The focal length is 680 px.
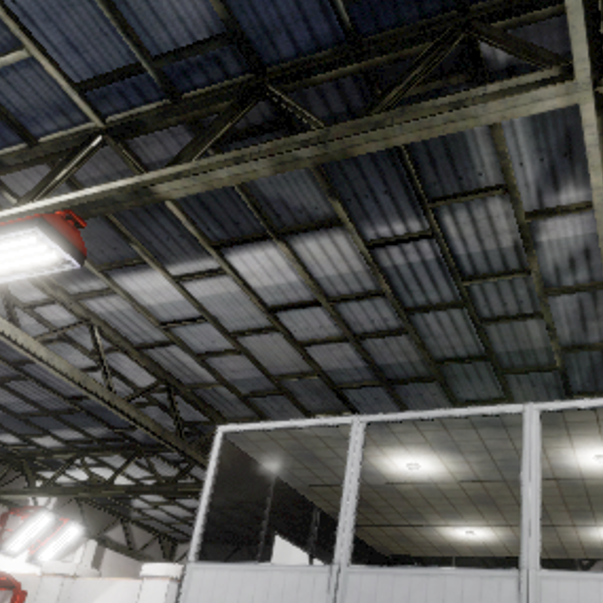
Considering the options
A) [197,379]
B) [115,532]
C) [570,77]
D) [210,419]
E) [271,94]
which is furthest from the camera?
[115,532]

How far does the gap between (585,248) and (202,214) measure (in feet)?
14.9

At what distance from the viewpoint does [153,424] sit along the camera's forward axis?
11616 mm

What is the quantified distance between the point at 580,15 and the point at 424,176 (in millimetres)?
2992

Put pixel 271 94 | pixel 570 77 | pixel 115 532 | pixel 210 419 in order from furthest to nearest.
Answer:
pixel 115 532, pixel 210 419, pixel 271 94, pixel 570 77

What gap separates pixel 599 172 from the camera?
17.8 ft

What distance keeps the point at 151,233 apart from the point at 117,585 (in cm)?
442

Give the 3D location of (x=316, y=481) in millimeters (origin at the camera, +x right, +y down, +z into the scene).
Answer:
(243, 2708, 9764)

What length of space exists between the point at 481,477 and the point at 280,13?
5.87m

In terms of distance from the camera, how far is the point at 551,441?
7.43 meters

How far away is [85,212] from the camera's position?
698cm

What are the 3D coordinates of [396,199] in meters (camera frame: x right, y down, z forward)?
(1.09, -1.05, 7.76)

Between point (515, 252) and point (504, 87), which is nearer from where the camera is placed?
point (504, 87)

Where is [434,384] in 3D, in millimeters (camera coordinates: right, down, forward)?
(2241, 1414, 10998)

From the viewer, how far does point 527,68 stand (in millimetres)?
6196

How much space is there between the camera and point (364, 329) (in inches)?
394

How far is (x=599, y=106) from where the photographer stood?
195 inches

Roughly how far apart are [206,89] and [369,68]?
65.3 inches

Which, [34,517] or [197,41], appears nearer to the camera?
[197,41]

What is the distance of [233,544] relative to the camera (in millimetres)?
21731

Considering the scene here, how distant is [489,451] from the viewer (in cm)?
793

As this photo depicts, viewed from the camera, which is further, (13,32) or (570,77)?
(13,32)

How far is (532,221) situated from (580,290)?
1.37 m
